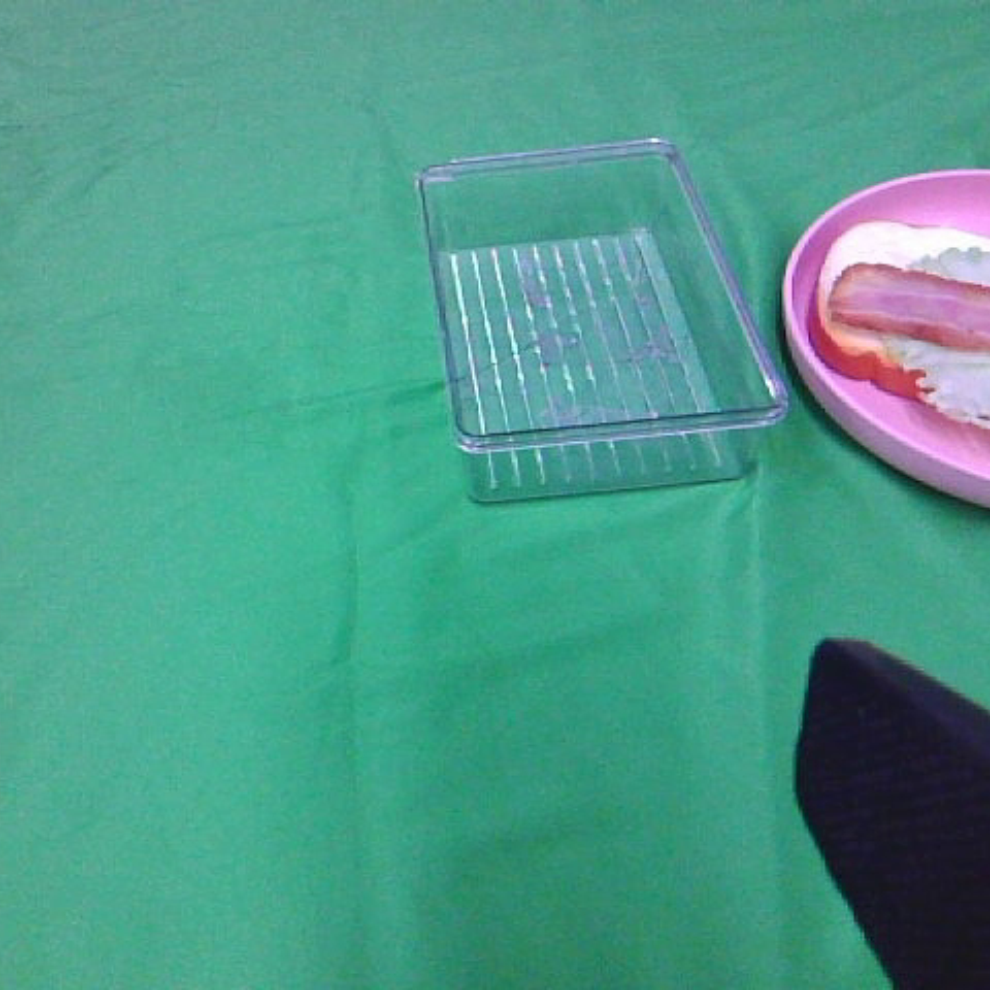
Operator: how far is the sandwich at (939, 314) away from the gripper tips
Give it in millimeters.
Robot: 418
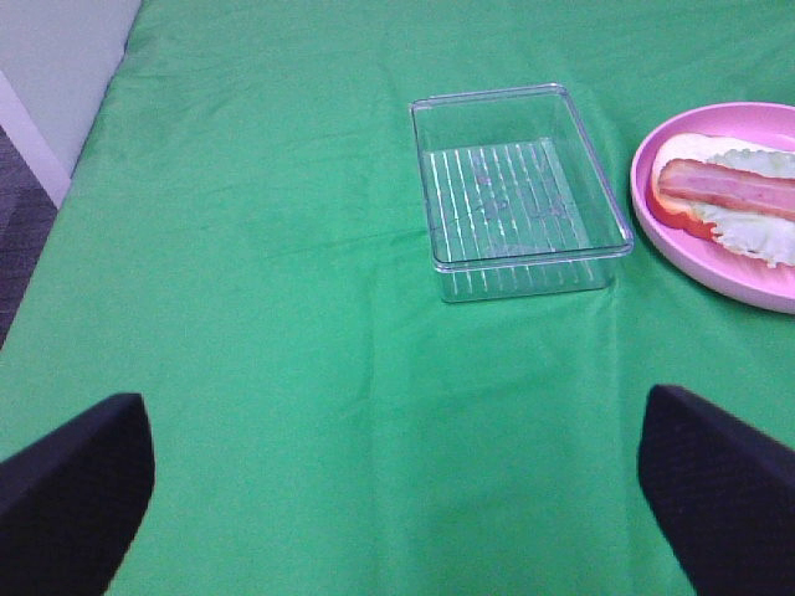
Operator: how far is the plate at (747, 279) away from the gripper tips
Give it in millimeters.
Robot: 393
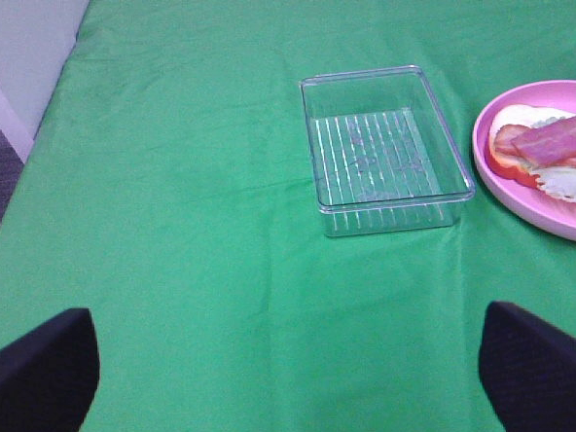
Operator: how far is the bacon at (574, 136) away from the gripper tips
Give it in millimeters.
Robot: 424
